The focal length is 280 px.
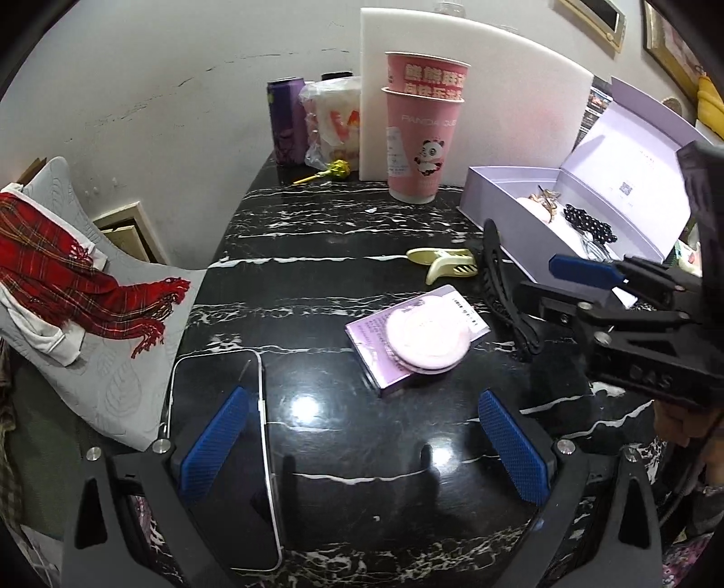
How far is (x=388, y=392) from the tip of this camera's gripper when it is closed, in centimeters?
4.3

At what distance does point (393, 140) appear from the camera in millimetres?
257

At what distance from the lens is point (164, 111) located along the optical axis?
384mm

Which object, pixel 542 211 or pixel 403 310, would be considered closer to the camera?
pixel 403 310

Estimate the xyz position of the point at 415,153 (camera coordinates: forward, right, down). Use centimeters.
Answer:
(25.5, 5.7, -16.0)

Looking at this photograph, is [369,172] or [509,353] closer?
[509,353]

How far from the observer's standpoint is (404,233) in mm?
273

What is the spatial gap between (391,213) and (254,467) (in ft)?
0.90

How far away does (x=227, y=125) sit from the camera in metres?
0.45

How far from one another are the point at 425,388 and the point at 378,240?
0.497 ft

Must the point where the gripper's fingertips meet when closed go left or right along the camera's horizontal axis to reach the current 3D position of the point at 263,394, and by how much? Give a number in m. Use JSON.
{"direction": "left", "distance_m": 0.061}

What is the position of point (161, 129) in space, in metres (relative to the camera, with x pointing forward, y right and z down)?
(0.416, -0.458, -0.407)

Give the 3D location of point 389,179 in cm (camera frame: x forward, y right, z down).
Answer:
(30.5, 3.4, -15.0)

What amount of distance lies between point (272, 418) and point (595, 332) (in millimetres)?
183

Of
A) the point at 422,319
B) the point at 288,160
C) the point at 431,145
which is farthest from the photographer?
the point at 288,160

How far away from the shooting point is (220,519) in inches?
4.17

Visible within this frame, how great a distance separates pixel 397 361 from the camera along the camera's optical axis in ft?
0.54

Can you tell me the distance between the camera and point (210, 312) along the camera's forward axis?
0.679ft

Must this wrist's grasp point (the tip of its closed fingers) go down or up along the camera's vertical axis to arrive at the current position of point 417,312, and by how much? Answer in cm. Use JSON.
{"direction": "up", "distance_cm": 3.0}

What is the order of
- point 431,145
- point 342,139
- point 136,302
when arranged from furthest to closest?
point 136,302 > point 342,139 > point 431,145

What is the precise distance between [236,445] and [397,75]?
0.33 meters

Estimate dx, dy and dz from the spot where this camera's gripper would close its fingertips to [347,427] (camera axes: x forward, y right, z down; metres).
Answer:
(0.025, -0.008, 0.038)

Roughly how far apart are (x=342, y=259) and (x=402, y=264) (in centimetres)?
5.4

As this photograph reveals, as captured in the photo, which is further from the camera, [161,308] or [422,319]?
[161,308]

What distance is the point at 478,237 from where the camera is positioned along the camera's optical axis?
0.28 m

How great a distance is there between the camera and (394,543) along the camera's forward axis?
0.11 m

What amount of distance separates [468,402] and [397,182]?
0.25 meters
